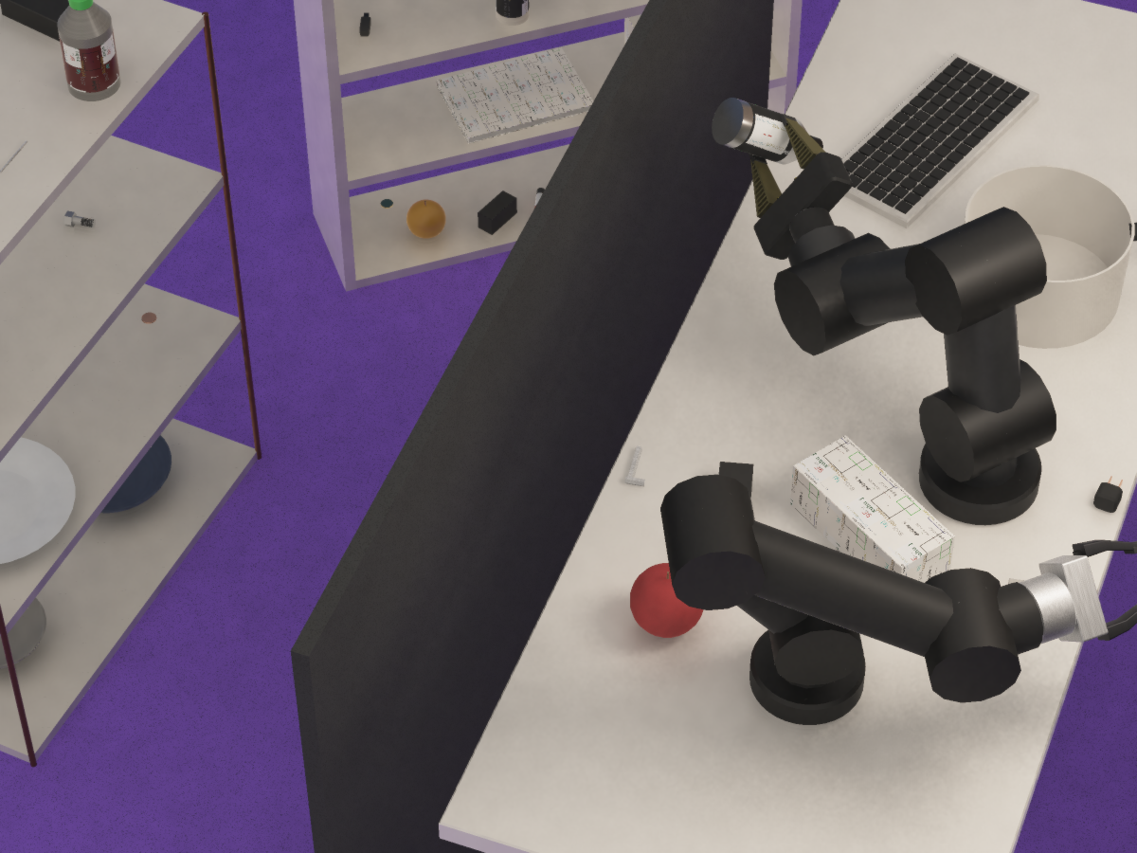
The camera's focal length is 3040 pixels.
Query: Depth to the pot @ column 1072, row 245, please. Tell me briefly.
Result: Looks like 374 centimetres.
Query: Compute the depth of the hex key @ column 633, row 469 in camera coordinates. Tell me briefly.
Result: I'd estimate 349 centimetres.
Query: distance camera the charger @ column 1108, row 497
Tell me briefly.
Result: It's roughly 344 centimetres from the lens.
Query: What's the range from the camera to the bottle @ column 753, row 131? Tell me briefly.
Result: About 355 centimetres from the camera.
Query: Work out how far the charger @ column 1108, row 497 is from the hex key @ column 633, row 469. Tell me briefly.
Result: ~54 centimetres
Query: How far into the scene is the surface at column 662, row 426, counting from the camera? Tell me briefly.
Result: 355 centimetres, roughly.
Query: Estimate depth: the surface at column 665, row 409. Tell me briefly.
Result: It's 357 centimetres away.
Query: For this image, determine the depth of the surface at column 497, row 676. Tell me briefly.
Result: Roughly 378 centimetres.
